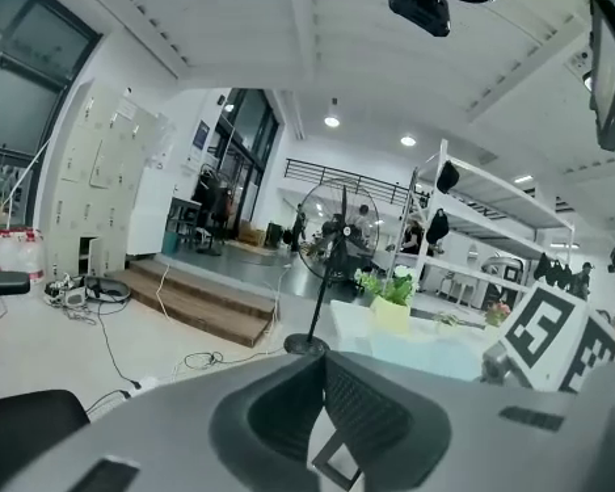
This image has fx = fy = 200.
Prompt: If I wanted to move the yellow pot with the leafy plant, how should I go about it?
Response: Hold the pot and keep it upright

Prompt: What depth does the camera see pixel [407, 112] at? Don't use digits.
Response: one hundred eighty-seven centimetres

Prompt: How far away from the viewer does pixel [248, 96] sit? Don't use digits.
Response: four hundred thirty-seven centimetres

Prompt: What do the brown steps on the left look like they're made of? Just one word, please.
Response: Wood

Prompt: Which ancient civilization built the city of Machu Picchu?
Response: Machu Picchu was built by the Inca civilization.

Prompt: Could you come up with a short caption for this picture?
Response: Fisheye view of a busy workshop

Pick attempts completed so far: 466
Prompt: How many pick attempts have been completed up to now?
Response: 466 pick attempts

